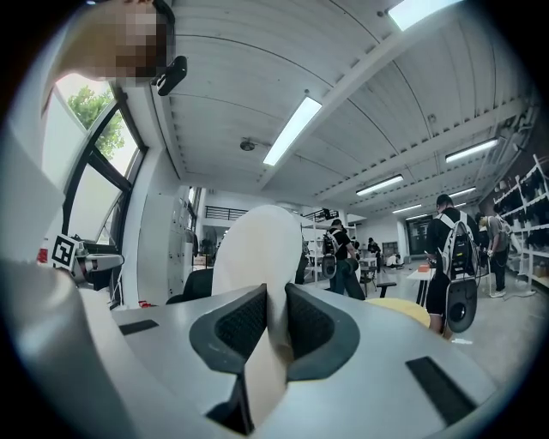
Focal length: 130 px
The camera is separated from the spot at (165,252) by 1.3 m.
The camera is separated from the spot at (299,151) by 2.2 m.
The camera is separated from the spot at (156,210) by 1.3 m.
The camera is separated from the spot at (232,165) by 2.6 m.
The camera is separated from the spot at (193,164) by 2.4 m.
